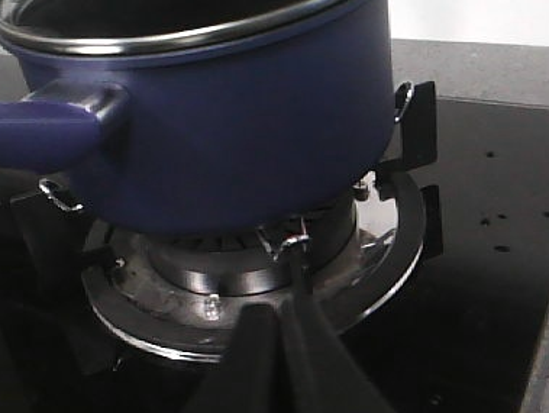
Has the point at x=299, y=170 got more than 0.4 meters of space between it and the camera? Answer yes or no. no
